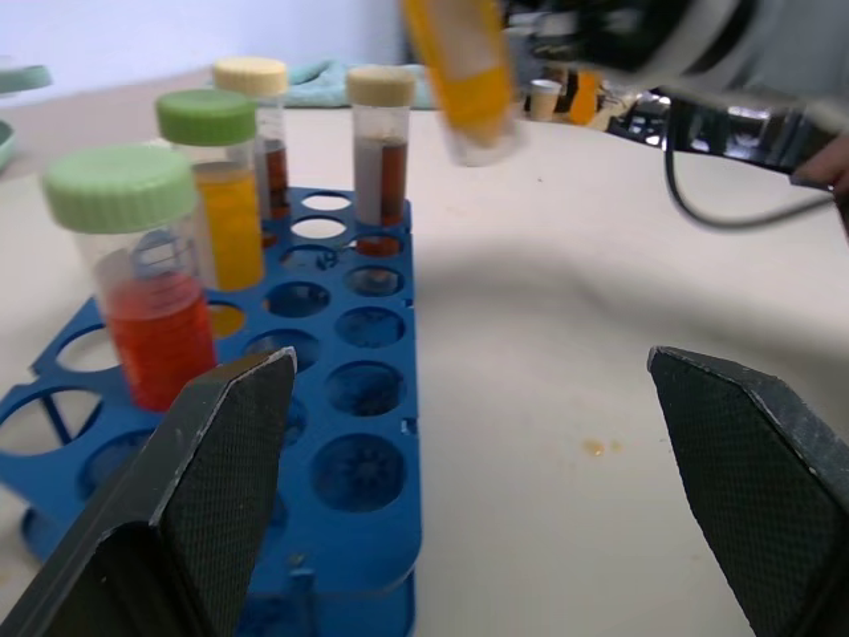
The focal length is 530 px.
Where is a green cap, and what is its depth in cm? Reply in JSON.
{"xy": [195, 118], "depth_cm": 18.3}
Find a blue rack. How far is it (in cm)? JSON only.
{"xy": [342, 538], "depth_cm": 13.2}
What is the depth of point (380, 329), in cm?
21.7
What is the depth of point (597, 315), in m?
0.300
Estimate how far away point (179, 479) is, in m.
0.060
